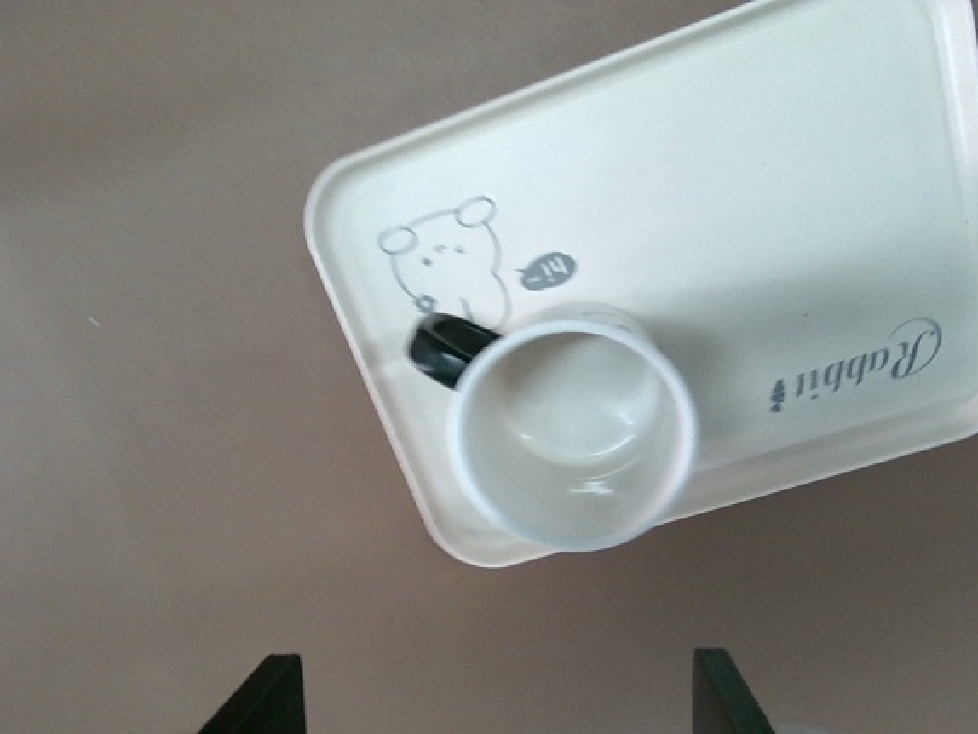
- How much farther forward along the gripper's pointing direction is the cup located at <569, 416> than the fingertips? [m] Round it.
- 0.18 meters
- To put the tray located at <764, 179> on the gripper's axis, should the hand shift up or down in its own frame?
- up
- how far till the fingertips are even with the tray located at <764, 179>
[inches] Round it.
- 6 inches
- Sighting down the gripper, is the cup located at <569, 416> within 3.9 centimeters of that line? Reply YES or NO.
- NO
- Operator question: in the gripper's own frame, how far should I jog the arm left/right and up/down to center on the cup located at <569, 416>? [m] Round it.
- 0.02 meters to the right, 0.05 meters up
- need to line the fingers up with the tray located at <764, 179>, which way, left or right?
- right
